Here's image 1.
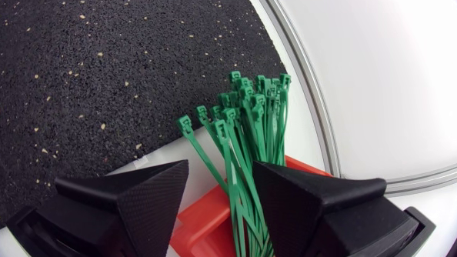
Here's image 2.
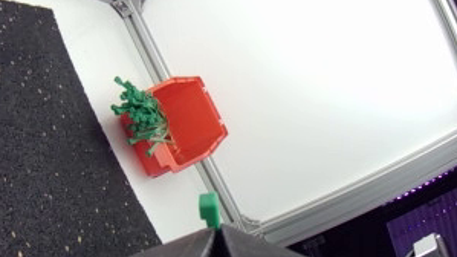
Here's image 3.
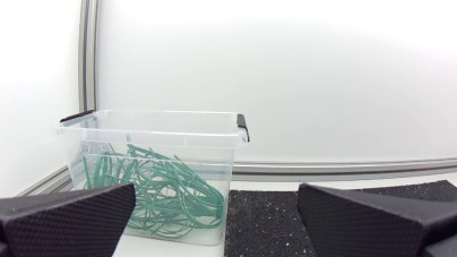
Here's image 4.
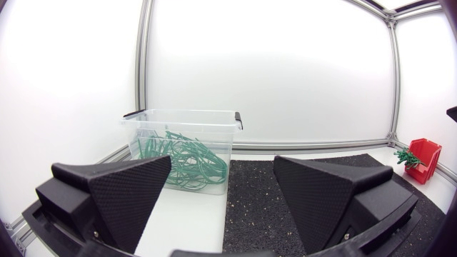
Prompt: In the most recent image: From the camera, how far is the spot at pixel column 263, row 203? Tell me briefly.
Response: Roughly 30.1 cm.

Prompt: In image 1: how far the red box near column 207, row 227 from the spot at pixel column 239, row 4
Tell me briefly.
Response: Roughly 35.9 cm in a straight line.

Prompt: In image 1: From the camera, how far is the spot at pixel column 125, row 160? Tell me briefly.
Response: 13.5 cm from the camera.

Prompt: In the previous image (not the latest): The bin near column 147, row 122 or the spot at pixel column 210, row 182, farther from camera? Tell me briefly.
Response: My answer is the bin near column 147, row 122.

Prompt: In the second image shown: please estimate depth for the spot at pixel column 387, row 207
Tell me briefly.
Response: Roughly 254.0 cm.

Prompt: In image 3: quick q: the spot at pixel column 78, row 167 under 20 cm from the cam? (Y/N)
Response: N.

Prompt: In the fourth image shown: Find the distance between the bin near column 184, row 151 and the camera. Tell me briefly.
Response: Roughly 32.4 cm from the viewpoint.

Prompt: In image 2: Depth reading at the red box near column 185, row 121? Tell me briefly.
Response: It's about 75.6 cm away.

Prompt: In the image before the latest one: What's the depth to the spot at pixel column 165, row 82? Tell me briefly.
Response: The spot at pixel column 165, row 82 sits about 61.4 cm away.

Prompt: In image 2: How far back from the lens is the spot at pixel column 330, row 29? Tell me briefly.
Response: I'd estimate 80.5 cm.

